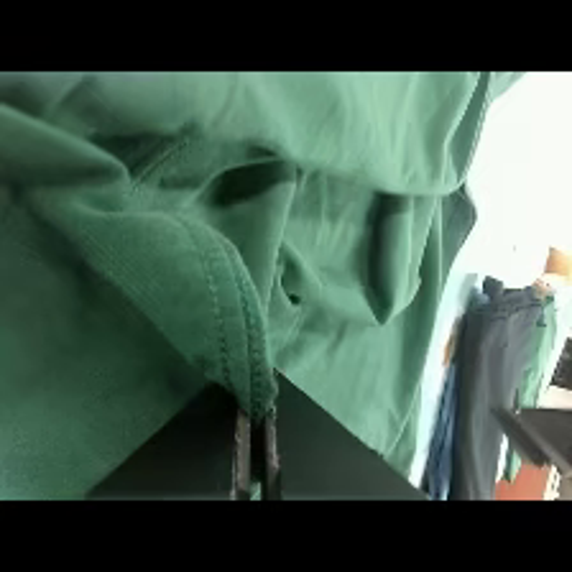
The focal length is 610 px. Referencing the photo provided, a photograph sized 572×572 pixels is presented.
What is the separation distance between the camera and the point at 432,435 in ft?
2.522

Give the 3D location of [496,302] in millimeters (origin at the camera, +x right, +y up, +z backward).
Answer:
(300, -9, -800)

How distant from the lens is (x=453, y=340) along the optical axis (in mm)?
726

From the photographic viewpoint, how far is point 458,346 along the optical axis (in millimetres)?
759

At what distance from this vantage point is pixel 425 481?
780mm

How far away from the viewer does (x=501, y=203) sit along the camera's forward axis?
27.73 inches

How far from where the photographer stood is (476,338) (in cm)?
77.3

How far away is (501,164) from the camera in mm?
650

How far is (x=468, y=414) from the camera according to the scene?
30.90 inches

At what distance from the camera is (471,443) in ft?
2.589
